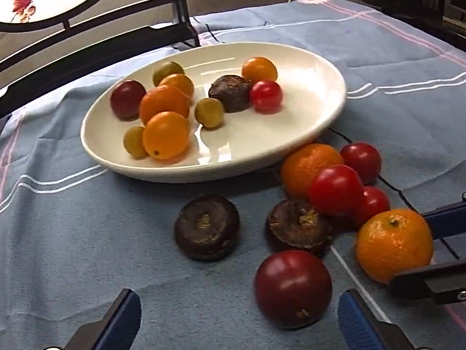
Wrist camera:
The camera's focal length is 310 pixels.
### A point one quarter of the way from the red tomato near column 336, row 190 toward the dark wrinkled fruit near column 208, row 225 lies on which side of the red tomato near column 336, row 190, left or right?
Left

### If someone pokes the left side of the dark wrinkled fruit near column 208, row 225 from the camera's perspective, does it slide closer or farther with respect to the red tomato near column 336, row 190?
Closer

